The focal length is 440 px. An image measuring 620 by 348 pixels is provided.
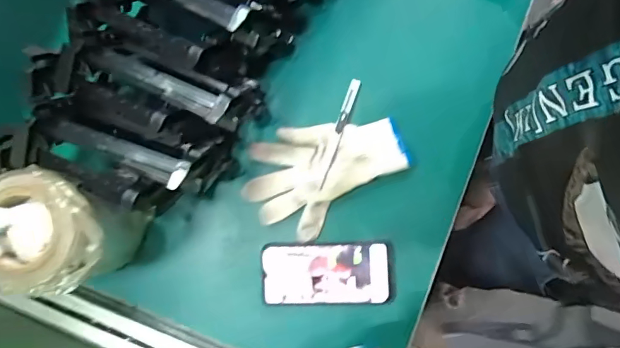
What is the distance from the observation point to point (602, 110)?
11.22 inches

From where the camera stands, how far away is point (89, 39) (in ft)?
1.46

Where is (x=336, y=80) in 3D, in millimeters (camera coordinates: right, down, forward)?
(36, -127, 605)

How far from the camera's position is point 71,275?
0.44 m

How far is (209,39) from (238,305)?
0.34 m

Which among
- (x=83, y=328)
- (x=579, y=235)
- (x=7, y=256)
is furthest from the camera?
(x=83, y=328)

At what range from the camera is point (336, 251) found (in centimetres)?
56.2

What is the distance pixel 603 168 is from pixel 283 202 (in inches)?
14.44

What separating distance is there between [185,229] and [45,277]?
7.44 inches

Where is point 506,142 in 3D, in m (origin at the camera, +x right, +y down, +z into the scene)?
(0.182, -0.029, 0.411)

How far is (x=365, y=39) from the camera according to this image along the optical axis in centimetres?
61.9

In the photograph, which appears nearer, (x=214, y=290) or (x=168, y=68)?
(x=168, y=68)

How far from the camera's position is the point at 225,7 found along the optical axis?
467mm

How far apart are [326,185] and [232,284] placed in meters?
0.19

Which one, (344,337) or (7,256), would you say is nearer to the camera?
(7,256)

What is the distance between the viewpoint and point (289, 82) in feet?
1.97

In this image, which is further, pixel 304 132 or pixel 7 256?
pixel 304 132

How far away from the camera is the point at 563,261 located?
1.458ft

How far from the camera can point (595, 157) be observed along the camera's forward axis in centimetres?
28.5

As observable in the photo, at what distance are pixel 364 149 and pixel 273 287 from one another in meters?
0.21

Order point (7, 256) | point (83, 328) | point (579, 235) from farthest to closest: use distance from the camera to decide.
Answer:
point (83, 328), point (7, 256), point (579, 235)

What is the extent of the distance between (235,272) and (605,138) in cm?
45.4

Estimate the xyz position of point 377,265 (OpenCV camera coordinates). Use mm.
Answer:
(84, 114, 554)
